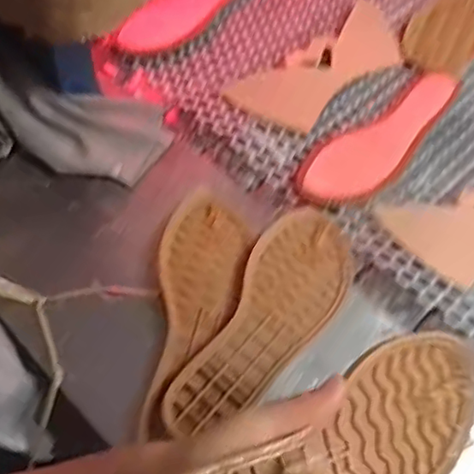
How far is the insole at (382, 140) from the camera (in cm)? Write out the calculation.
Edges: (297, 193), (460, 83)
Real span: about 20.2 cm
Span in the image = sqrt((460 - 297)^2 + (193 - 83)^2) = 197 px
Focal length: about 600 px
Depth = focal length * real span / span in the image = 600 * 20.2 / 197 = 61.5 cm
